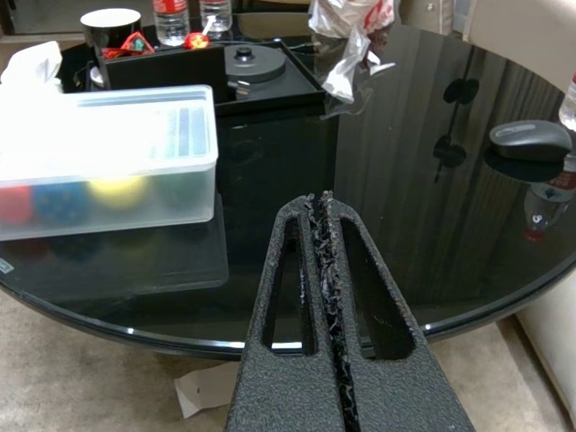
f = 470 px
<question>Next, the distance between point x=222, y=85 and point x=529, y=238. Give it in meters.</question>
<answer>0.449 meters</answer>
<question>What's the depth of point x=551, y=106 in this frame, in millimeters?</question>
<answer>723 millimeters</answer>
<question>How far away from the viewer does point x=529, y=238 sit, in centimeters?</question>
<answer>49.0 centimeters</answer>
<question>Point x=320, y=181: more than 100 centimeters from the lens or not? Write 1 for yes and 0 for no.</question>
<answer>0</answer>
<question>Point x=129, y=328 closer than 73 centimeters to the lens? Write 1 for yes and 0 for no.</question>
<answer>1</answer>
